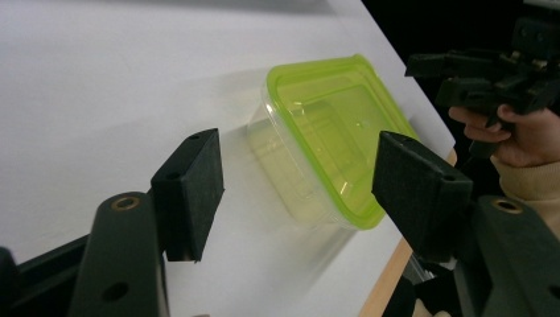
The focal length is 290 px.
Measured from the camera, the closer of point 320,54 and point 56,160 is point 56,160.
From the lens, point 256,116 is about 0.20 m away.
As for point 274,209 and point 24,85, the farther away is point 274,209.
